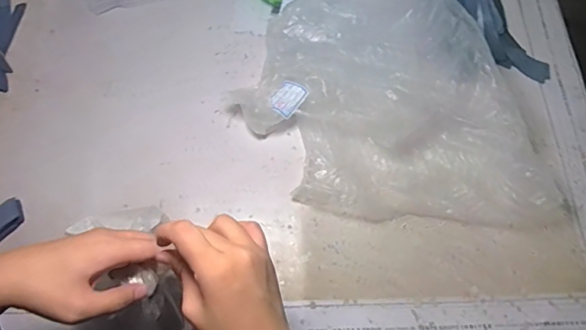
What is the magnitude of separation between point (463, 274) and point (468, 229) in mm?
64

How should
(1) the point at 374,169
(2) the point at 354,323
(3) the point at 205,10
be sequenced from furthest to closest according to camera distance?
(3) the point at 205,10 → (1) the point at 374,169 → (2) the point at 354,323

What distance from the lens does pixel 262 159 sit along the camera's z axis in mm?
687

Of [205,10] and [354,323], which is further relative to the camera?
[205,10]

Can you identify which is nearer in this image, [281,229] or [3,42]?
[281,229]

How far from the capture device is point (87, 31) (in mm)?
765

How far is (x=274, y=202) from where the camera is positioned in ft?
2.178

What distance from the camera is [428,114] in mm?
670

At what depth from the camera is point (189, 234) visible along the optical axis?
37.1cm

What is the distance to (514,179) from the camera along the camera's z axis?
630 millimetres

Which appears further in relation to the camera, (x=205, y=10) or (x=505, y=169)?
(x=205, y=10)

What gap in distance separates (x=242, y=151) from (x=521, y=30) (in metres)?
0.513

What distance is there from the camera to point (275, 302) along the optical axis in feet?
1.282

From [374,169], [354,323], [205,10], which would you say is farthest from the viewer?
[205,10]

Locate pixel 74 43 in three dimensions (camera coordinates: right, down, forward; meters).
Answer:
(-0.354, -0.197, 0.758)

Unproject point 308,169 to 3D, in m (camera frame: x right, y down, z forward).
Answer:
(0.021, 0.006, 0.647)

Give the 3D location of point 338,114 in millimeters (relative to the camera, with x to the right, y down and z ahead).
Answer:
(62, -70, 648)

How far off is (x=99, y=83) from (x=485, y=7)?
24.56 inches

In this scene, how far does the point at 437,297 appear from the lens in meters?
0.626

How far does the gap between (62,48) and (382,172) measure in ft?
1.793

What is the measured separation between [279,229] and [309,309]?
112 millimetres

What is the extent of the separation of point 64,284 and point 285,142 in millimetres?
381

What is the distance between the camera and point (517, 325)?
612 mm
